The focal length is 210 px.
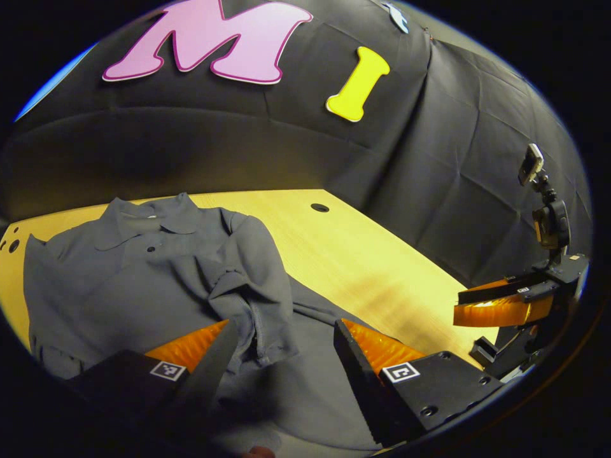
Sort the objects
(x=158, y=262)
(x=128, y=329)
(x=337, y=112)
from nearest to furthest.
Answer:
(x=128, y=329) < (x=158, y=262) < (x=337, y=112)

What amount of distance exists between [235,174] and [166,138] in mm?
205

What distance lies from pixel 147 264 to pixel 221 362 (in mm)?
189

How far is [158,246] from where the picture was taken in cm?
27.2

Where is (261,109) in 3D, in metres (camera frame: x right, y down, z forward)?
(-0.085, -0.284, 0.348)

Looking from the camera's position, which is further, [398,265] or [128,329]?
[398,265]

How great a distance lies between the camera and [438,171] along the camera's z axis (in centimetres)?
59.9

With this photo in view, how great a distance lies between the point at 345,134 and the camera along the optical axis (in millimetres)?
532

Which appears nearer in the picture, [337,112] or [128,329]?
[128,329]

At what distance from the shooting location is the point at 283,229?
0.404 metres

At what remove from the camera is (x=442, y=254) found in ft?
2.193

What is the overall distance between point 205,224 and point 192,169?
0.158 m

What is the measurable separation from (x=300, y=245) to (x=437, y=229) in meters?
0.590

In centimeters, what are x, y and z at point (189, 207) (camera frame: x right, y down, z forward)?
(-24.3, -5.5, 38.0)

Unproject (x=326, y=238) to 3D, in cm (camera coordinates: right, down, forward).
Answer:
(4.2, 2.1, 41.3)

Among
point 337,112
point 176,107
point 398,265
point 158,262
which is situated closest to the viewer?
point 158,262

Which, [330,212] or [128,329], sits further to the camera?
[330,212]

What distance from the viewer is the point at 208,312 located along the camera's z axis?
0.586ft

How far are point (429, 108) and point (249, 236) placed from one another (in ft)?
2.633

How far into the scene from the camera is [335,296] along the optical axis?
0.917 ft

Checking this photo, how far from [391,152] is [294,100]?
45.6 cm

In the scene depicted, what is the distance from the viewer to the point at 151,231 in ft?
0.974

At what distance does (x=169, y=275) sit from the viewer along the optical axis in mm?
197
